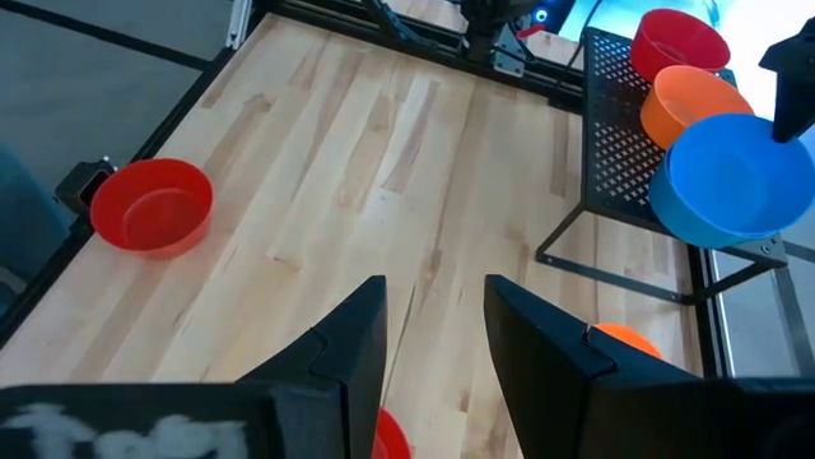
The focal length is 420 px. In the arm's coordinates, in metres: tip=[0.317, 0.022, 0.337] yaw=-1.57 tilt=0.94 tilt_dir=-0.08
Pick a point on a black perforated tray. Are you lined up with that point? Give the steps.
Black perforated tray: pixel (624, 154)
Going straight down, the gripper lands at: (375, 439)
Error right in the image ≈ 0.259 m
Error up in the image ≈ 0.273 m
Image right, in the arm's axes = (cos(yaw), sin(yaw)) = (cos(-1.57), sin(-1.57)) = (0.001, -1.000)
Image up, in the arm's axes = (-sin(yaw), cos(yaw)) = (1.000, 0.001)
Move = error right × image right + error up × image up = 0.259 × (0.001, -1.000) + 0.273 × (1.000, 0.001) = (0.273, -0.259) m
Goal = tip + move = (0.317, 0.022) + (0.273, -0.259) = (0.590, -0.237) m
Distance to move = √(0.273² + (-0.259)²) = 0.376 m
Lined up (within 0.02 m)? 0.376 ≥ 0.02, so no
